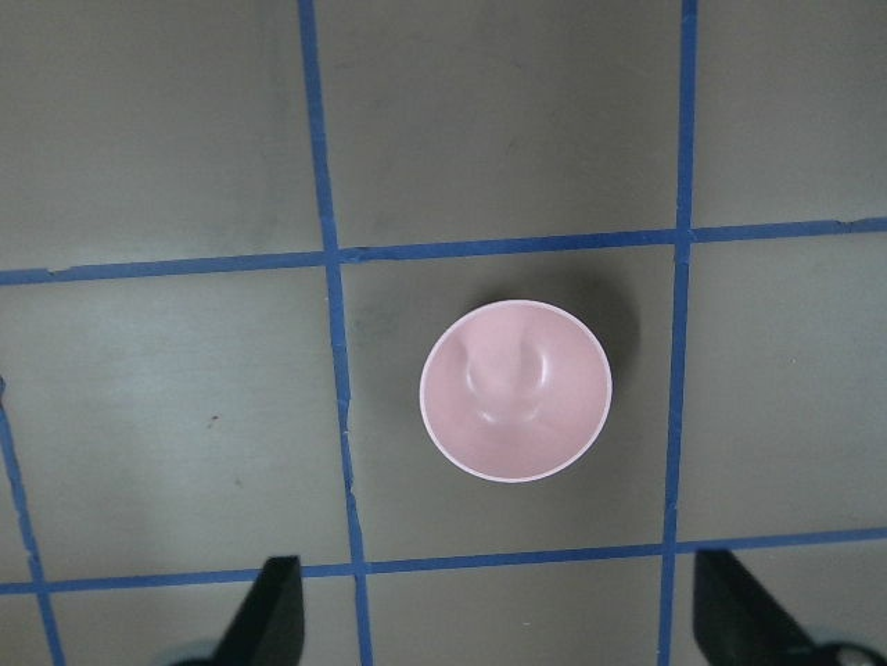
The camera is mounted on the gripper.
How far is the bowl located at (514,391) laterally from where the fingertips are (inches)?
right: 1.3 in

In the approach direction, what's the distance between the fingertips and the bowl (inches)?
11.4 in

